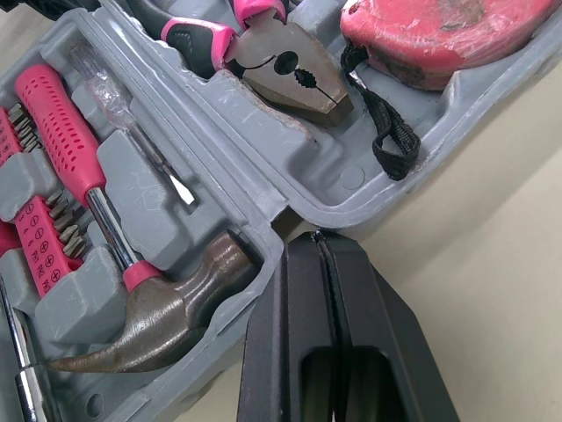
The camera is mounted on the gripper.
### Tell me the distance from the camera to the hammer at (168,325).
It's 4.2in away.

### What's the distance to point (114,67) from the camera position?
I'd estimate 6.1in.

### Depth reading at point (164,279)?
Somewhere near 4.5in.

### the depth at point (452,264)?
Depth: 3.8in.

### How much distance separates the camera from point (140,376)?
It's about 4.5in away.

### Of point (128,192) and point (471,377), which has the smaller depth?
Point (471,377) is the nearer one.

